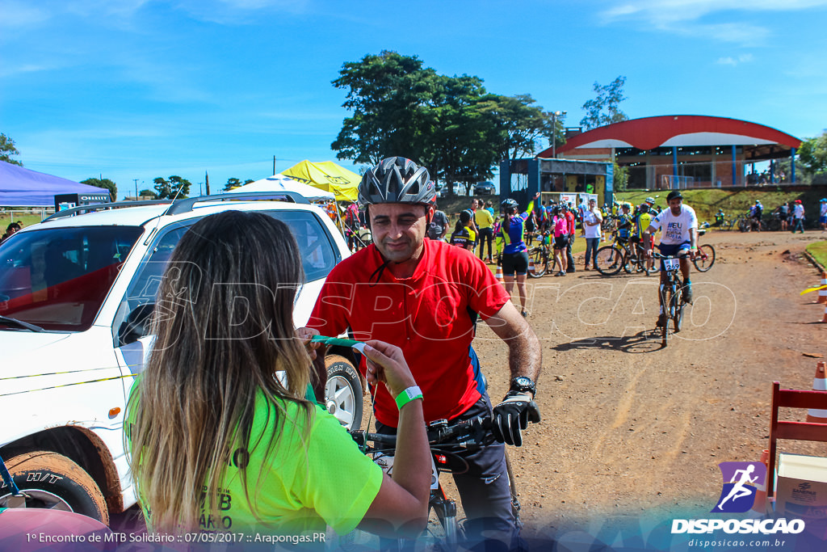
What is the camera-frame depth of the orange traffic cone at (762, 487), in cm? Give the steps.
Edge pixels: (763, 450), (763, 513)
Actual span parallel to the image plane ≈ 37.0 cm
Span in the image = 513 − 450 = 63 px
Focal length ≈ 540 px
Distance from the camera = focal length × actual span ÷ span in the image = 540 × 37.0 ÷ 63 = 317.1 cm
